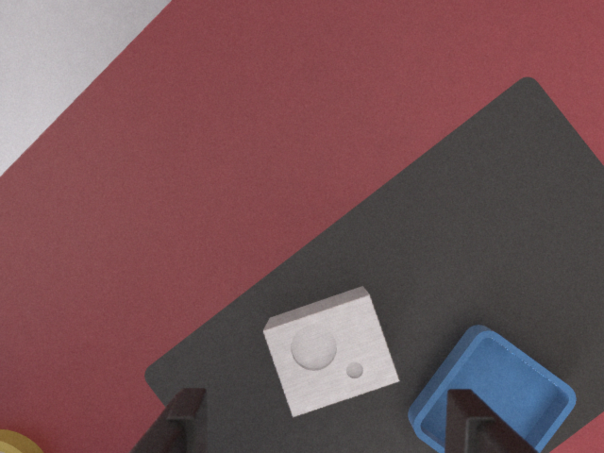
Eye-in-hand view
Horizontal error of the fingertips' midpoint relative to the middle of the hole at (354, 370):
4 cm
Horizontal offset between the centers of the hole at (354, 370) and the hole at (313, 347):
3 cm
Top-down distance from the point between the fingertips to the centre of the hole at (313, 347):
2 cm
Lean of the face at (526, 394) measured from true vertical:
90 degrees
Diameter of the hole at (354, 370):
1 cm
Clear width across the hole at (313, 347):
3 cm
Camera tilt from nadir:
2 degrees
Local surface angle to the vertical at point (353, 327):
90 degrees
